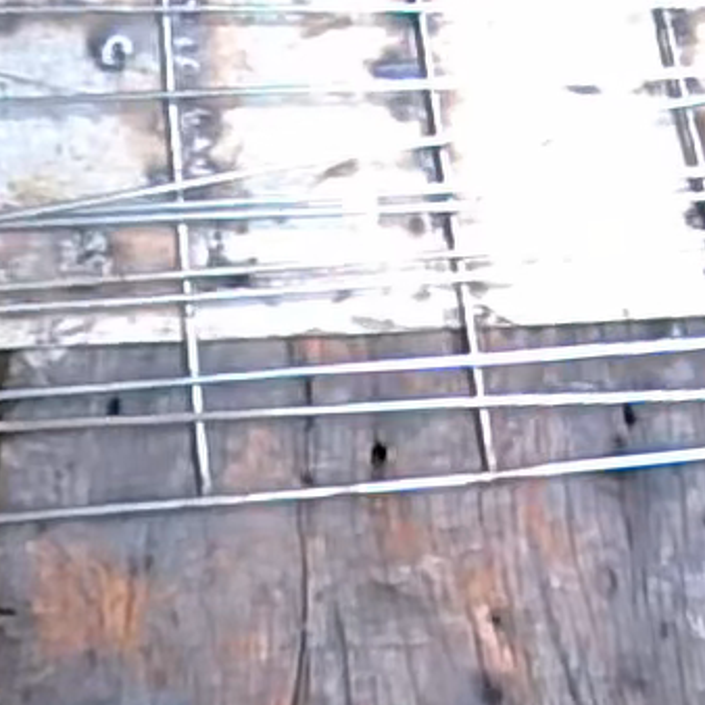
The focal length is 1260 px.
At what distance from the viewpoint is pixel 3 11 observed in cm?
46.2

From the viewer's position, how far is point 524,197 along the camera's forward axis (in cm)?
45.7

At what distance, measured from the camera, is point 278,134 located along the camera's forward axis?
0.46 metres

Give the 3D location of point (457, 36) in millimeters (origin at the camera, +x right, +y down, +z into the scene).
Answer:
(40, -120, 472)

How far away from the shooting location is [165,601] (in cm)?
40.7

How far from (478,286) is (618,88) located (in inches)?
3.99

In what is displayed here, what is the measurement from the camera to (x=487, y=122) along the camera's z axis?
18.25 inches

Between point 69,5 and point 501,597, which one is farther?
point 69,5

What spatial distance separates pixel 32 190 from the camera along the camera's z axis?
444 mm

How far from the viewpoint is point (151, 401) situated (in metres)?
0.43

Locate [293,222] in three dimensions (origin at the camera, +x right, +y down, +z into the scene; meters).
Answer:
(-0.021, -0.047, 0.449)

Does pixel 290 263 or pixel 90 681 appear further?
pixel 290 263

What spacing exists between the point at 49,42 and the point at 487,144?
167 millimetres

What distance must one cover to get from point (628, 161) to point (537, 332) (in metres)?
0.08

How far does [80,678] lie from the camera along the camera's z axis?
1.311 feet

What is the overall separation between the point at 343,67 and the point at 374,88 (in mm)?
15

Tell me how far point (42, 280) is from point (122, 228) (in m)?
0.03

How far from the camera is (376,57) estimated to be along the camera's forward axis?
46.9 centimetres

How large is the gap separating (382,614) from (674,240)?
171mm

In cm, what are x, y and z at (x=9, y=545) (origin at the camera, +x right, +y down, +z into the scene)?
(-11.0, 6.1, 41.0)
